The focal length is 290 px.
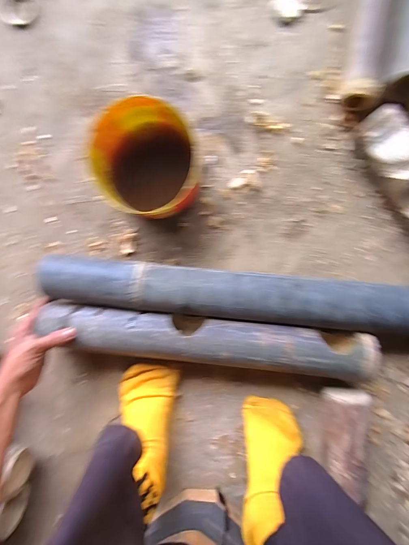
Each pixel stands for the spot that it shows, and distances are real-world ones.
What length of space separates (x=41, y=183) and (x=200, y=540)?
1.960 ft

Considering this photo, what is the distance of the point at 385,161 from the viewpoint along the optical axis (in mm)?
410

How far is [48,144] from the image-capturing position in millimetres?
495

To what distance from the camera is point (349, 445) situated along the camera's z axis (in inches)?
16.30

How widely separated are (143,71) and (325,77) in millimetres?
290

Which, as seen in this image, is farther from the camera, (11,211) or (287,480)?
(11,211)

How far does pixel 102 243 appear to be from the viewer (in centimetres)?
50.3

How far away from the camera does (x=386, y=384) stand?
469 mm

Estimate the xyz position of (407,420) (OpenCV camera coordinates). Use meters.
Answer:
(0.323, 0.235, 0.467)

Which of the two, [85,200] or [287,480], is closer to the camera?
[287,480]

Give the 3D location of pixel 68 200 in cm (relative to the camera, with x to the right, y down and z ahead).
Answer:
(-23.1, -12.3, 50.0)

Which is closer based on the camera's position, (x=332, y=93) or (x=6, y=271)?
(x=332, y=93)

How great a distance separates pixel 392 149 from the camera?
40.5cm

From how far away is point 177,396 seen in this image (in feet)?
1.645

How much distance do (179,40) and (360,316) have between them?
0.509m

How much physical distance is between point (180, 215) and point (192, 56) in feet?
0.835

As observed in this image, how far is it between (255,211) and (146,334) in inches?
10.20

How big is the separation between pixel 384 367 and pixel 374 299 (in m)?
0.138

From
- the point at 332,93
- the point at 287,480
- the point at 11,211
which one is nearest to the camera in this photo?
the point at 287,480

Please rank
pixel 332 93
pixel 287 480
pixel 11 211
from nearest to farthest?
1. pixel 287 480
2. pixel 332 93
3. pixel 11 211

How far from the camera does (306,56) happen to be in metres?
0.462

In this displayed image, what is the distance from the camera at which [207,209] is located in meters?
0.484

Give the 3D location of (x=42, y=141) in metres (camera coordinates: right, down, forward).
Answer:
(-0.273, -0.220, 0.494)
